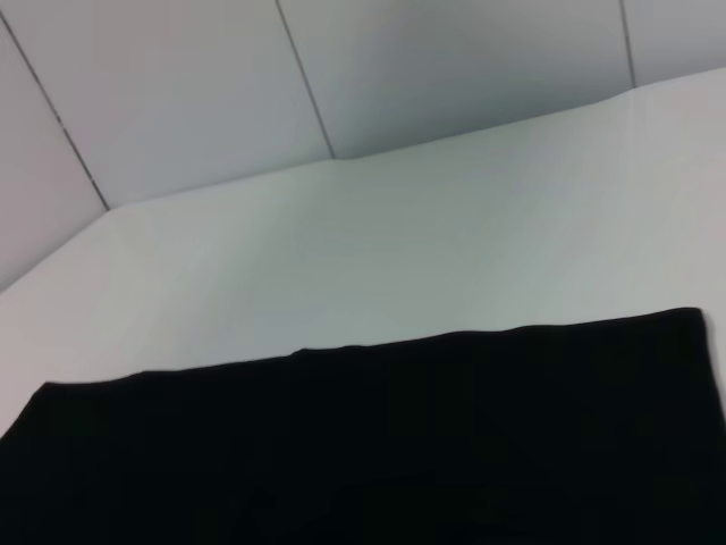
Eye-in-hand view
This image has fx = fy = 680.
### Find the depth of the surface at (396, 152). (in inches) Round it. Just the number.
35

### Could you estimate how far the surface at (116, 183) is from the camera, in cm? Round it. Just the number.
107

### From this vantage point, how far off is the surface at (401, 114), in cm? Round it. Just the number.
87

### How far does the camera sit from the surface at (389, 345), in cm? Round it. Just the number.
49

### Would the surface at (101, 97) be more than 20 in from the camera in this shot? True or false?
True

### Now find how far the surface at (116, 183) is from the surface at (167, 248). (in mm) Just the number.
259

